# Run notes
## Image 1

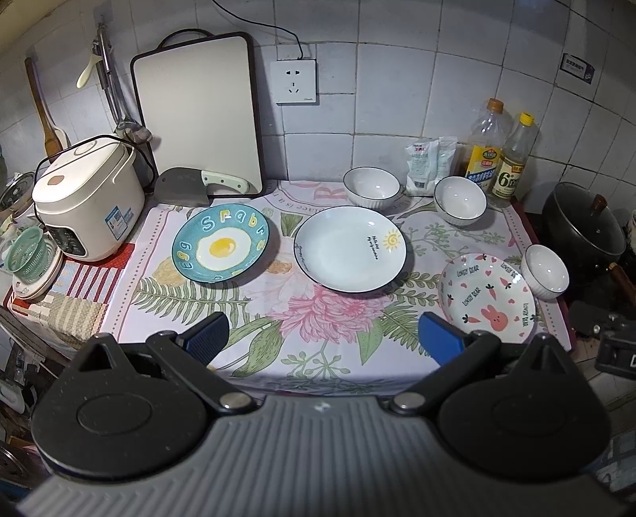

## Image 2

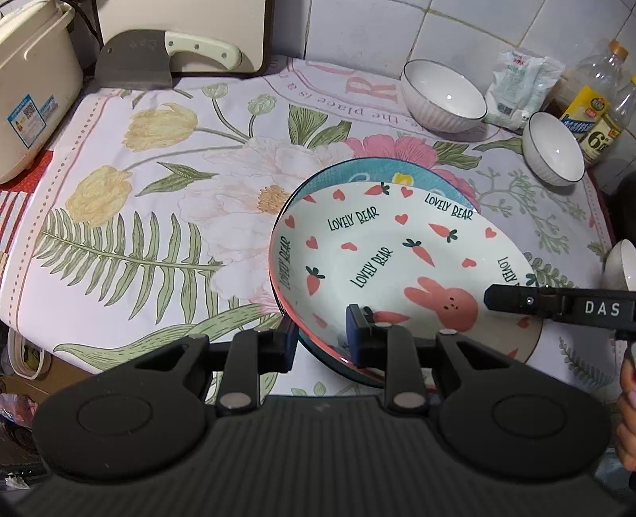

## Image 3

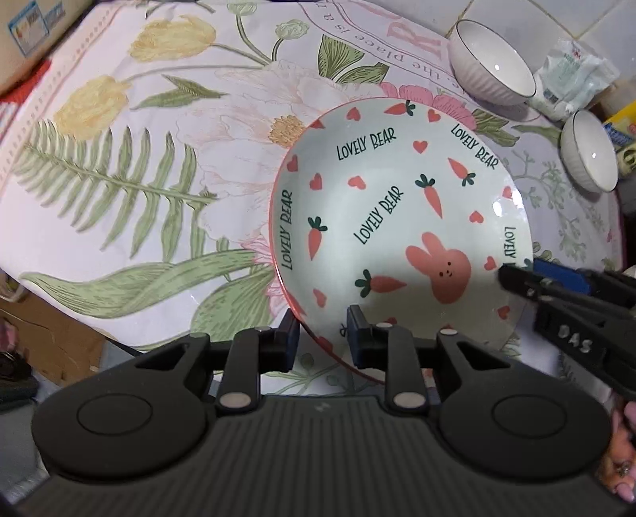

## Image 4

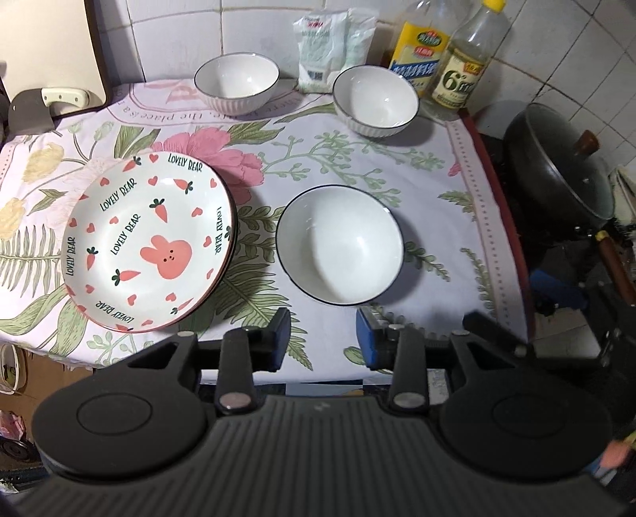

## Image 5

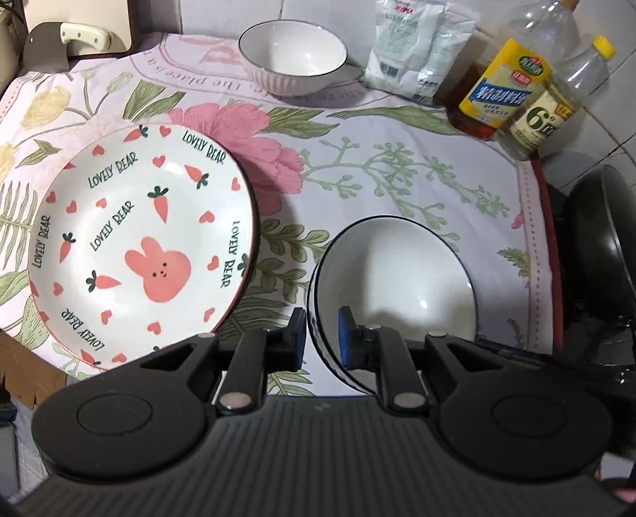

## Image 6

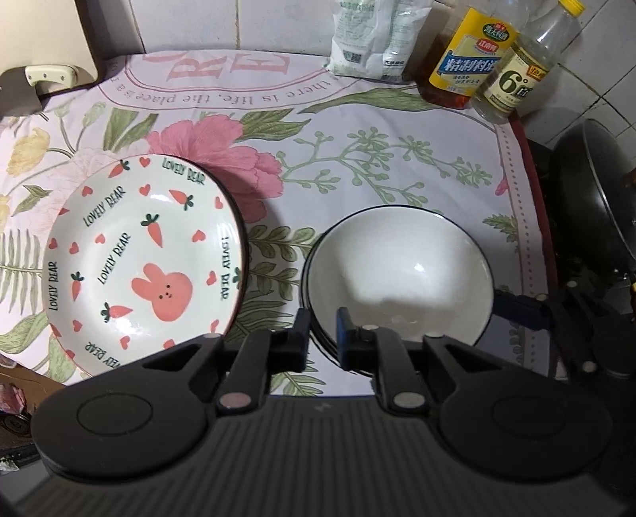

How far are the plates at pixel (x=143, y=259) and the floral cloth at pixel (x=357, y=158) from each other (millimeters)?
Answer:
234 mm
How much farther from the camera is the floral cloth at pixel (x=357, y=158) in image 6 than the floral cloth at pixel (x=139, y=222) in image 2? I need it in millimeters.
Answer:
53 mm
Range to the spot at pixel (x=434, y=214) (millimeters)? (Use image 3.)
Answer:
206 mm
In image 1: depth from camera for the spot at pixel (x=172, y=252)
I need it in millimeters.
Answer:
522 mm
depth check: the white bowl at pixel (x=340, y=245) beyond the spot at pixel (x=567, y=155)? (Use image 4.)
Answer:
no
